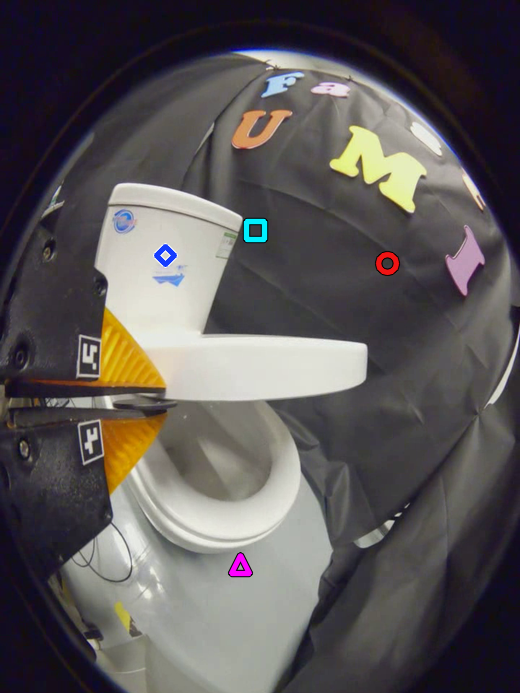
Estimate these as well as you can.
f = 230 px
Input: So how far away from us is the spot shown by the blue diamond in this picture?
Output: 41.7cm.
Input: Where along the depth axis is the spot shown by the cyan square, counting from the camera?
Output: 98.8cm.
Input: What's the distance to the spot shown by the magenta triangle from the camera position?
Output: 45.4cm.
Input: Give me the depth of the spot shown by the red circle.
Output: 70.0cm.
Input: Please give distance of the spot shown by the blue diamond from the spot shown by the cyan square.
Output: 69.6cm.
